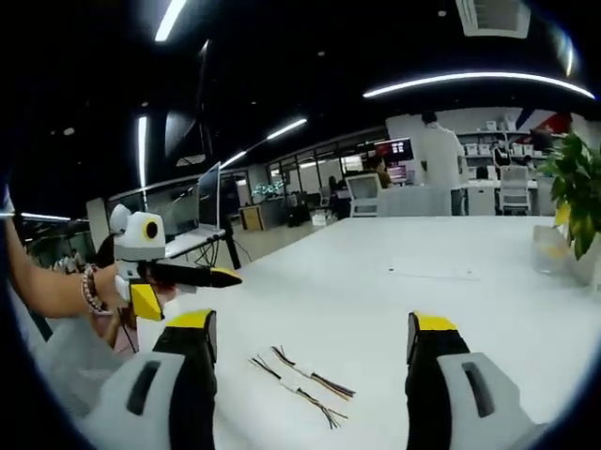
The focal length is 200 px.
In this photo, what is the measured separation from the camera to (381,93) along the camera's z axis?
3.158 m

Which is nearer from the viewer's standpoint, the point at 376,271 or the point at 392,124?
the point at 376,271

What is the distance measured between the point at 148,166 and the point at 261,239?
3618 mm

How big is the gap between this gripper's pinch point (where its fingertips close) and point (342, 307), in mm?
273

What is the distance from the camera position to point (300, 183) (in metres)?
5.728

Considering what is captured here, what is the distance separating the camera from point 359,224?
1.023 m

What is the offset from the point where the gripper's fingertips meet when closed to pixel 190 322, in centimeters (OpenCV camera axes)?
(-7.2, -0.7, -4.6)

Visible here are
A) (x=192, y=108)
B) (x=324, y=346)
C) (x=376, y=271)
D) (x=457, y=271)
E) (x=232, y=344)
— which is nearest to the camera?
(x=324, y=346)

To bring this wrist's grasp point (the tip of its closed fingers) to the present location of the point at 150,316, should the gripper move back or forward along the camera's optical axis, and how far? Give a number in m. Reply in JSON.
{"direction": "back", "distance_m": 0.018}

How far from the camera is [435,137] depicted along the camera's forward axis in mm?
1738

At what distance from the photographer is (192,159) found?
4.686 meters

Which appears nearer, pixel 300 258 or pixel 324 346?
pixel 324 346

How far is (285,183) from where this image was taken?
5651 millimetres

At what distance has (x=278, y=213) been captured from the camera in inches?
210.54

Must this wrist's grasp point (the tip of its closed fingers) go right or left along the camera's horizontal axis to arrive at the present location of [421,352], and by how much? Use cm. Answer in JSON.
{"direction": "right", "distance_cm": 4.0}

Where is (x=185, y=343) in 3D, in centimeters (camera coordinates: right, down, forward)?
(-5.3, 5.0, 6.3)

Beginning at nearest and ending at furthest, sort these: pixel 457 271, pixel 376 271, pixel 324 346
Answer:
pixel 324 346 < pixel 457 271 < pixel 376 271

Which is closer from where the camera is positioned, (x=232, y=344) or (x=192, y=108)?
(x=232, y=344)

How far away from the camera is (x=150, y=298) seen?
0.115 m

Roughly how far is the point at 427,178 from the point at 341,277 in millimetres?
2106

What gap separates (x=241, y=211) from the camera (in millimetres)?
5272

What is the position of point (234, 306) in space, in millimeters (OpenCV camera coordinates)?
(-184, 195, 443)

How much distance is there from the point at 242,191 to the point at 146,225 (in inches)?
227.81

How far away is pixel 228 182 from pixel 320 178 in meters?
2.724

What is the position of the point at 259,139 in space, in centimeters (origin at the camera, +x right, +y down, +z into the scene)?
(-126.5, -233.2, 471.3)

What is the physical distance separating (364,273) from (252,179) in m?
5.898

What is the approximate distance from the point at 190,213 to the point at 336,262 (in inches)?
224.76
